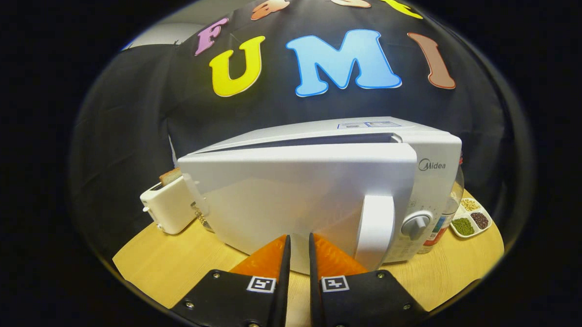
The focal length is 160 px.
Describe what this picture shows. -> A gripper with orange fingertips is in front of a white microwave on a wooden table, with a toaster to the left, a divided tray to the right and colourful letters on a dark backdrop behind.
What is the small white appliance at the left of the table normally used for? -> Toasting bread
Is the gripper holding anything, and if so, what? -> No, there is nothing held between its fingers.
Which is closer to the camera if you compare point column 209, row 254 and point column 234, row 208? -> Point column 234, row 208
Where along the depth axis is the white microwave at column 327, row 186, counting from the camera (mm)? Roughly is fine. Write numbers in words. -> One hundred eleven millimetres
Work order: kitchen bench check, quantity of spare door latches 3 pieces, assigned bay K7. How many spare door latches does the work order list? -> The work order lists 3 pieces.
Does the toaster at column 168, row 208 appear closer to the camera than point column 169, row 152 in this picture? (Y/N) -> Y
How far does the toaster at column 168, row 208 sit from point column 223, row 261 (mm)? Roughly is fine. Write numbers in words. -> Two hundred fifty-one millimetres
